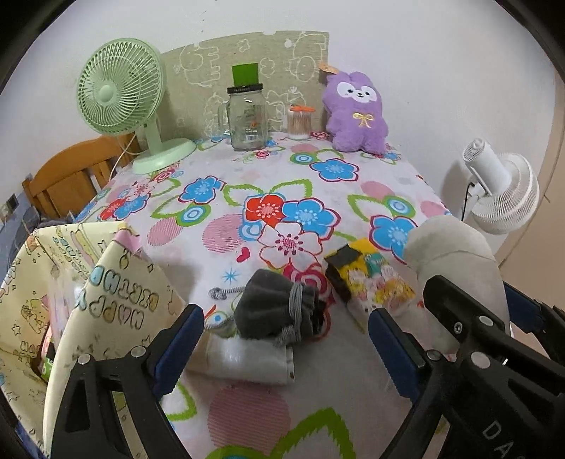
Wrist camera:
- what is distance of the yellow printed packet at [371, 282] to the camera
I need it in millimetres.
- 158 millimetres
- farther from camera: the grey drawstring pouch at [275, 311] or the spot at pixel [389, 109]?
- the spot at pixel [389, 109]
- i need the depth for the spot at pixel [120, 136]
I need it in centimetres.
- 44.0 centimetres
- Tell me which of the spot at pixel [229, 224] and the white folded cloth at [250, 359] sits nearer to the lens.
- the white folded cloth at [250, 359]
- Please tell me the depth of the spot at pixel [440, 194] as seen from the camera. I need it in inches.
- 24.5 inches
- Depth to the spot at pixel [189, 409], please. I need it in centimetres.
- 11.3 centimetres
